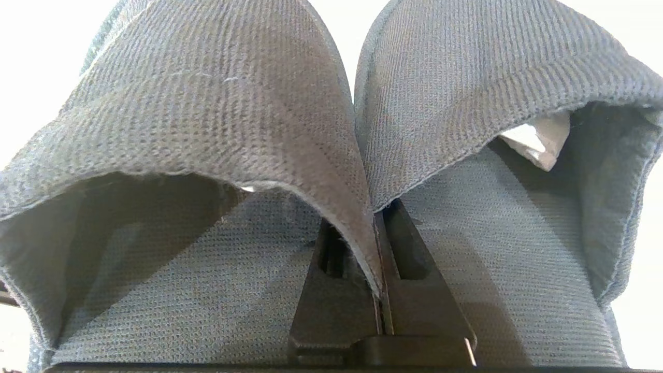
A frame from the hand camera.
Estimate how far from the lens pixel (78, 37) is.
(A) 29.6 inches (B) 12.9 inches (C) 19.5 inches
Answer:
(C) 19.5 inches
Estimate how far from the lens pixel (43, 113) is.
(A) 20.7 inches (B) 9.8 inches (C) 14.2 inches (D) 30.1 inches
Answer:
(A) 20.7 inches
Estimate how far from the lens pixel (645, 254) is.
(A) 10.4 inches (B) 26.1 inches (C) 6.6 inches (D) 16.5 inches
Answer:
(D) 16.5 inches
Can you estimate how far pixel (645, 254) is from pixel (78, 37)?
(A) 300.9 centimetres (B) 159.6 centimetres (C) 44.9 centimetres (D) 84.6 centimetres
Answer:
(D) 84.6 centimetres
